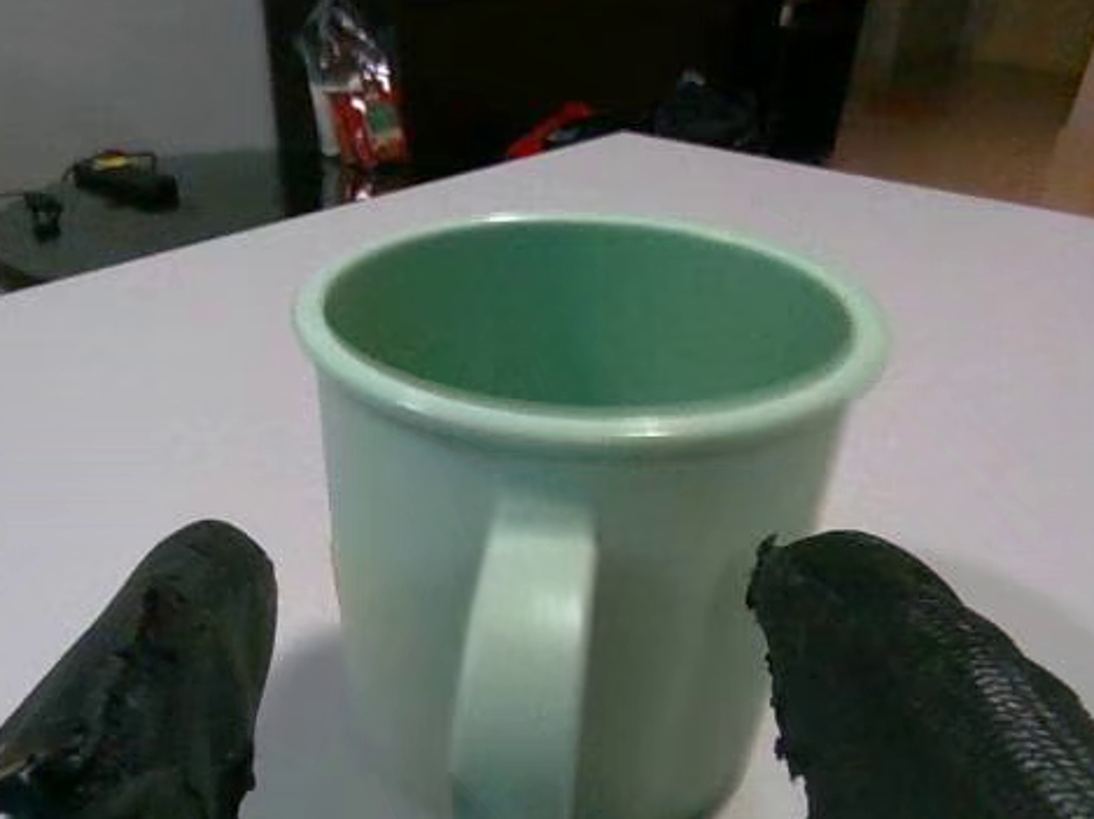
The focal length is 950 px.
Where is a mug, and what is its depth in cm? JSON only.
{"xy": [616, 376], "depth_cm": 18.9}
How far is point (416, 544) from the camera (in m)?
0.129
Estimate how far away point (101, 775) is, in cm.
6.2
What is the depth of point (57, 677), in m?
0.069
